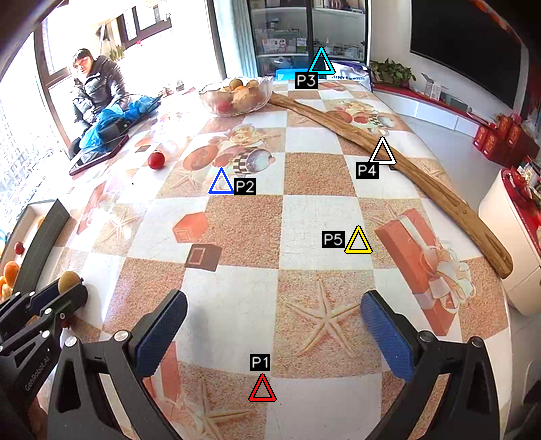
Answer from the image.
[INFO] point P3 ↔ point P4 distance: 163.8 centimeters.
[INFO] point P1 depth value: 8.6 centimeters.
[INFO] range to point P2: 18.6 centimeters.
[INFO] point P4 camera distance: 18.3 centimeters.
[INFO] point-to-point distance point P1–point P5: 11.1 centimeters.
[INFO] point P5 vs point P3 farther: Point P3.
